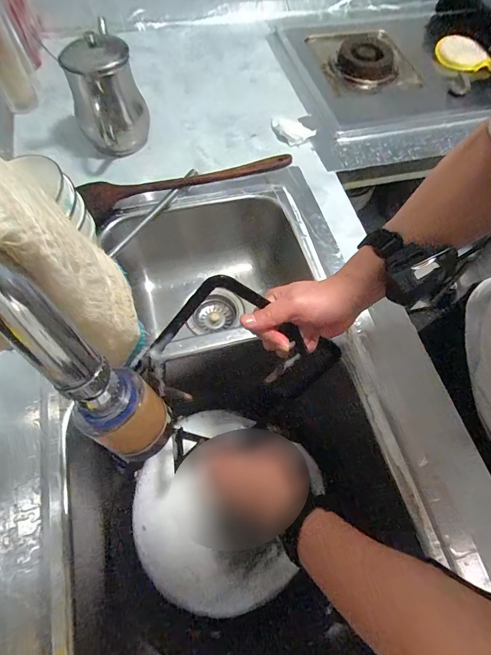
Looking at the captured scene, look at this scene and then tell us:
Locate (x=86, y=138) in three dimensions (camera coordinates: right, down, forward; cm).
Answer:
(-28.1, -33.5, 64.9)

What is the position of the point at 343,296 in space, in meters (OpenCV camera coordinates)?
(0.100, -0.031, 0.355)

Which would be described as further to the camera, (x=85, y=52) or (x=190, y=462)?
(x=85, y=52)

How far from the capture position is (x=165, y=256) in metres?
0.650

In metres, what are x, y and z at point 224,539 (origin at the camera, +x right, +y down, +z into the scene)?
(-0.024, 0.252, 0.405)

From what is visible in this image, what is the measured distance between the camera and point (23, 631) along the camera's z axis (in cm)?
33.5

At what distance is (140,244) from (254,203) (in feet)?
0.691

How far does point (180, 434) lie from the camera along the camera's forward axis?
468 millimetres

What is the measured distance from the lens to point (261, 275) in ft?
2.322

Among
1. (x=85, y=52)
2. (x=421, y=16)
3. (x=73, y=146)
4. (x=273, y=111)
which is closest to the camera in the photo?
(x=85, y=52)

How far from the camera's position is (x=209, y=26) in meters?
0.897

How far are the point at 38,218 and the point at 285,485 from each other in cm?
37.0

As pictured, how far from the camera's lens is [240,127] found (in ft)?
2.324

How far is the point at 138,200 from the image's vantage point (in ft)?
1.933

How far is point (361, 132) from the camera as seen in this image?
691mm

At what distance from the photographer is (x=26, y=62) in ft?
2.461

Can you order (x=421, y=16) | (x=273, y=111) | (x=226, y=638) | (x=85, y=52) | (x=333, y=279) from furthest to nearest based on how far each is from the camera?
(x=421, y=16) → (x=273, y=111) → (x=85, y=52) → (x=226, y=638) → (x=333, y=279)

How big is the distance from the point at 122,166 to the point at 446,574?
0.746 metres

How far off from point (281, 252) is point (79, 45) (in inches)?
17.26

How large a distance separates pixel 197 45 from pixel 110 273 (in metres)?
0.951

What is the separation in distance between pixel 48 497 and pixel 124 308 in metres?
0.323

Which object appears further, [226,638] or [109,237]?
[109,237]

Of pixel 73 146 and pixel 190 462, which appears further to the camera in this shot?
pixel 73 146
